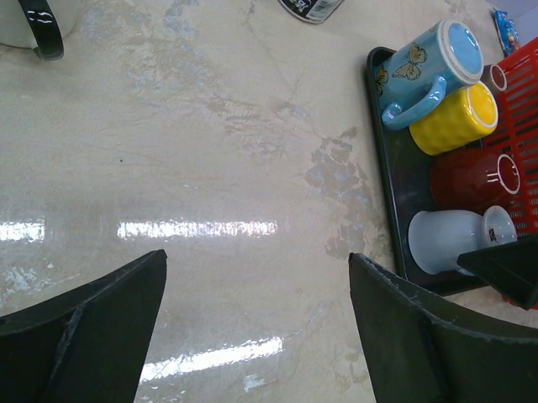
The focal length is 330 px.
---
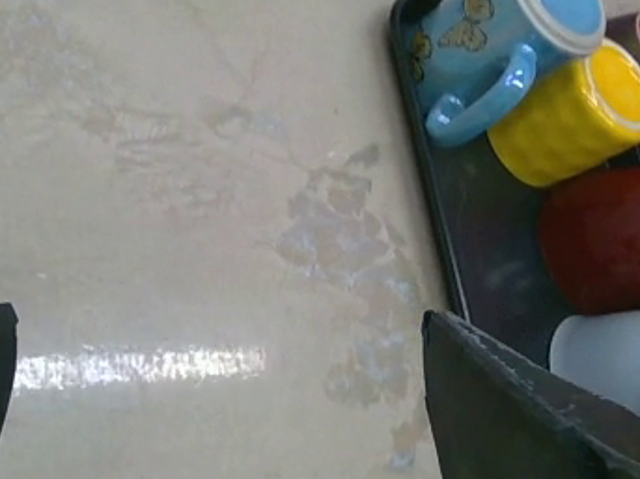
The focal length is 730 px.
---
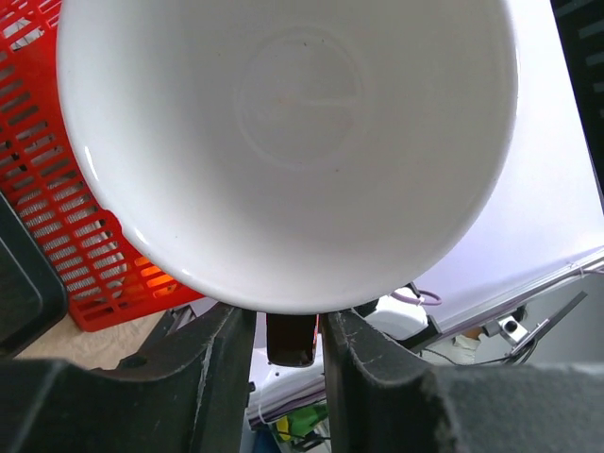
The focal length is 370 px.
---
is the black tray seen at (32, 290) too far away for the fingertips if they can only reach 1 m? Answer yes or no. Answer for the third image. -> No.
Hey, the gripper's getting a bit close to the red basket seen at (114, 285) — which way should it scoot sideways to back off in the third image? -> Right.
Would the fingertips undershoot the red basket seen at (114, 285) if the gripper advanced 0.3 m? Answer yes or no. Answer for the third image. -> No.
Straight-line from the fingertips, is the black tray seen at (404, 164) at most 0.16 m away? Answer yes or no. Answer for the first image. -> No.
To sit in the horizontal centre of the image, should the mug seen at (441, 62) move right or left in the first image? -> Left.
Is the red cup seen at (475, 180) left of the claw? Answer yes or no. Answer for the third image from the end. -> No.
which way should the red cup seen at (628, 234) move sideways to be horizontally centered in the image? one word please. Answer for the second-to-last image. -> Left.
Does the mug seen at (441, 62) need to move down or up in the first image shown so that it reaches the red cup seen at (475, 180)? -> Down.
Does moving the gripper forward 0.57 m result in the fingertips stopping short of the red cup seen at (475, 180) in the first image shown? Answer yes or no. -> No.
